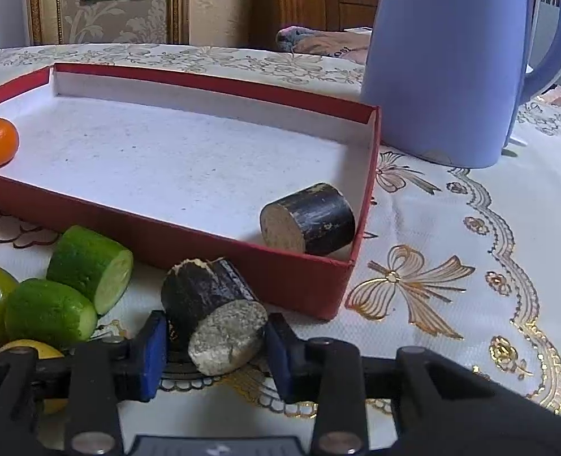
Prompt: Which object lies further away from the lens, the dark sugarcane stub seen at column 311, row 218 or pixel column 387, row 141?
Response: Of the dark sugarcane stub seen at column 311, row 218 and pixel column 387, row 141, the camera is farther from pixel column 387, row 141.

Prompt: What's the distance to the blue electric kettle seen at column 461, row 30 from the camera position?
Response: The range from the camera to the blue electric kettle seen at column 461, row 30 is 11.2 in.

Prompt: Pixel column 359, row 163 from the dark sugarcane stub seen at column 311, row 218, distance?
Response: The distance separating pixel column 359, row 163 and the dark sugarcane stub seen at column 311, row 218 is roughly 4.9 in.

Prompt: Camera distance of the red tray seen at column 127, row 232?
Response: The estimated depth of the red tray seen at column 127, row 232 from the camera is 7.2 in.

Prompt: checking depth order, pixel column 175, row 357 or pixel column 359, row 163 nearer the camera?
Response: Pixel column 175, row 357 and pixel column 359, row 163 differ in depth, and the closer of them is pixel column 175, row 357.

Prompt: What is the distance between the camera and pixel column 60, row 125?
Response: Relative to the camera, pixel column 60, row 125 sits at a depth of 12.5 in.

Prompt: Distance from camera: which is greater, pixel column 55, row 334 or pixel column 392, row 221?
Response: As for pixel column 55, row 334 and pixel column 392, row 221, the farther away is pixel column 392, row 221.

